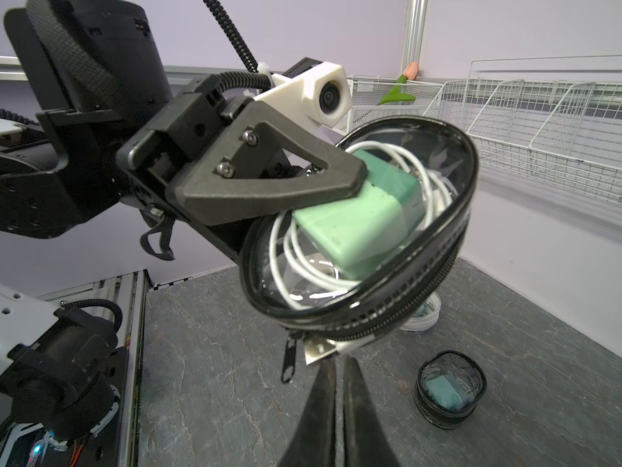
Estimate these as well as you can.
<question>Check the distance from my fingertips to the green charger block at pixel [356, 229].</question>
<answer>Estimated at 5.0 cm.</answer>
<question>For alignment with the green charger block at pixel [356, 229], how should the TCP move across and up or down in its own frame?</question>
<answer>It's 0.6 cm to the right and 4.5 cm up.</answer>
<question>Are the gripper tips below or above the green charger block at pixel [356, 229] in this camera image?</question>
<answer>The gripper tips appear below the green charger block at pixel [356, 229] in the camera image.</answer>
